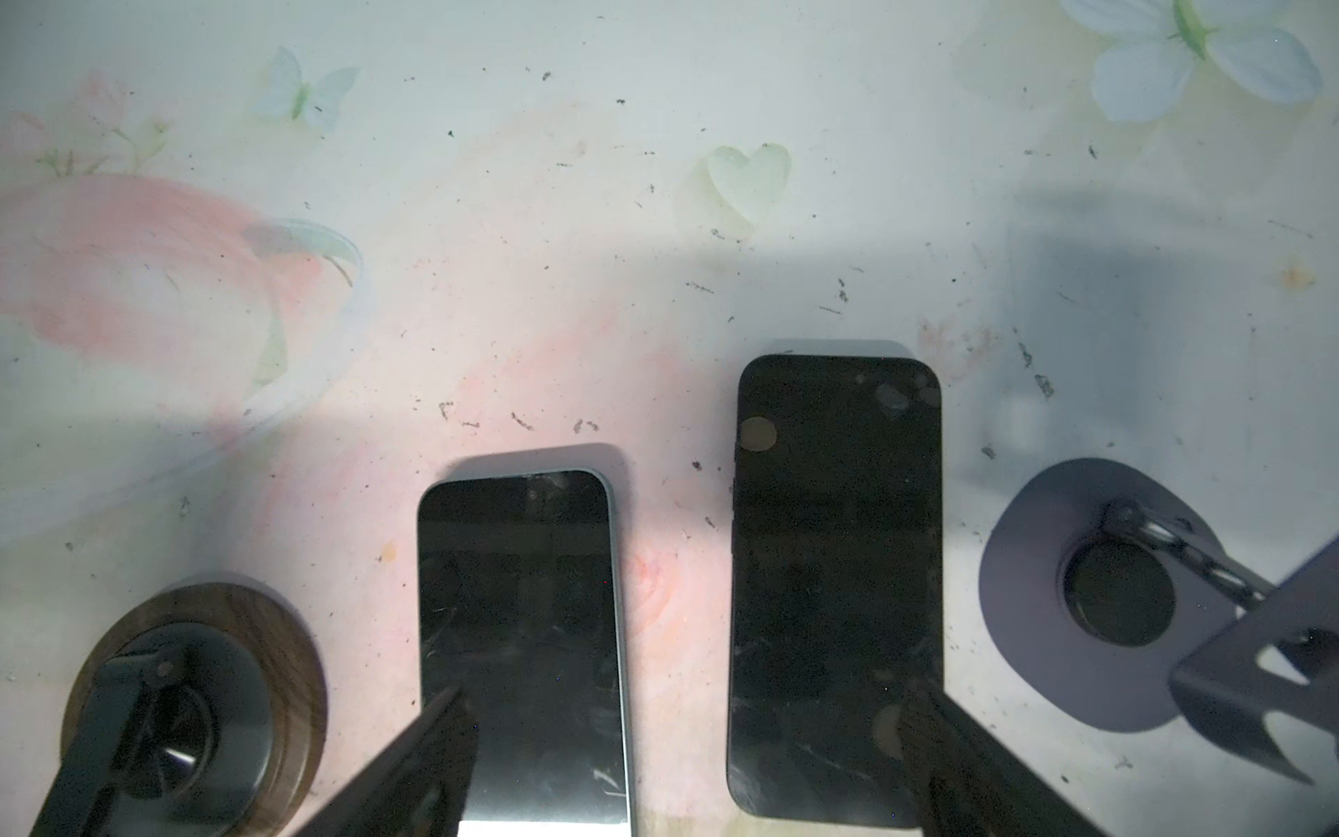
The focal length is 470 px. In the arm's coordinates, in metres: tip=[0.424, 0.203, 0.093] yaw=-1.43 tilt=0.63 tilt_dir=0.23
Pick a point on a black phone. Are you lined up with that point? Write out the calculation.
Black phone: pixel (839, 483)
Going straight down, the gripper lands at: (689, 623)
Error right in the picture ≈ 0.053 m
Error up in the picture ≈ 0.046 m
Picture right, in the arm's axes = (cos(yaw), sin(yaw)) = (cos(-1.43), sin(-1.43)) = (0.140, -0.990)
Picture up, in the arm's axes = (-sin(yaw), cos(yaw)) = (0.990, 0.140)
Move = error right × picture right + error up × picture up = 0.053 × (0.140, -0.990) + 0.046 × (0.990, 0.140) = (0.053, -0.046) m
Goal = tip + move = (0.424, 0.203) + (0.053, -0.046) = (0.477, 0.157) m
Length of the move = √(0.053² + (-0.046)²) = 0.070 m
Lined up (within 0.02 m)? 0.070 ≥ 0.02, so no
